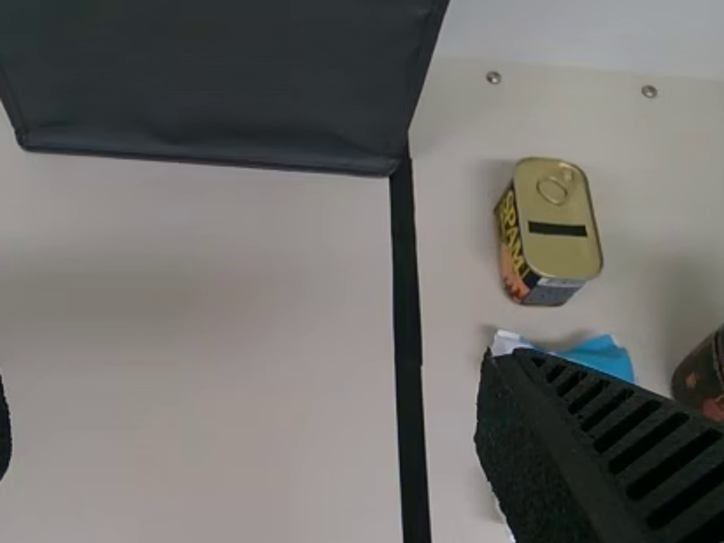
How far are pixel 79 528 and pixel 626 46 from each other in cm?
57.7

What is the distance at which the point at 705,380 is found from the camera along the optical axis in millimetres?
466

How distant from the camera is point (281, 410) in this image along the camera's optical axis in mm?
444

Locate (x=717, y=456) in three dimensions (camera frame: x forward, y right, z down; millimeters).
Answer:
(83, 42, 22)

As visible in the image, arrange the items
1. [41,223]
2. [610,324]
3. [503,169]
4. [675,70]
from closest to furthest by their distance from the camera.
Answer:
[41,223] < [610,324] < [503,169] < [675,70]

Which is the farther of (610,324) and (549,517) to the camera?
(610,324)

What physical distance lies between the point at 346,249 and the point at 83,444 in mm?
228

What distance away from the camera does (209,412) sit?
0.435 metres

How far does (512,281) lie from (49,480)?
337 millimetres

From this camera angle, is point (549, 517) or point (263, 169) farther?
point (263, 169)

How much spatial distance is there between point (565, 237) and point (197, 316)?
0.260m

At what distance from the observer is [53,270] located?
466 mm

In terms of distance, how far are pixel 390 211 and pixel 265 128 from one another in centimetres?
11.2

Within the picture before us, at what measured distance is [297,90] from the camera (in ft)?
1.566

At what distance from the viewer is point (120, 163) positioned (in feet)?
1.700

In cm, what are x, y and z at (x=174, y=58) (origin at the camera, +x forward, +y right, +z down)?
(44.8, -12.2, -13.8)

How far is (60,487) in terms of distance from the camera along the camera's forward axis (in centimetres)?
39.6

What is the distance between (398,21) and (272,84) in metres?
0.094

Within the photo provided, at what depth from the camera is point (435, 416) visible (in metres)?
0.461

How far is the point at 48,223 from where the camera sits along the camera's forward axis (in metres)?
0.484

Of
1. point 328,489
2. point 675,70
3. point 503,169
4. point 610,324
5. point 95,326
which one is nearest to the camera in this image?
point 328,489

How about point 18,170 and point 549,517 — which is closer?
point 549,517

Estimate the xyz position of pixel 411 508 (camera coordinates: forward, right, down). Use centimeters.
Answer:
(42.7, 3.1, 14.9)
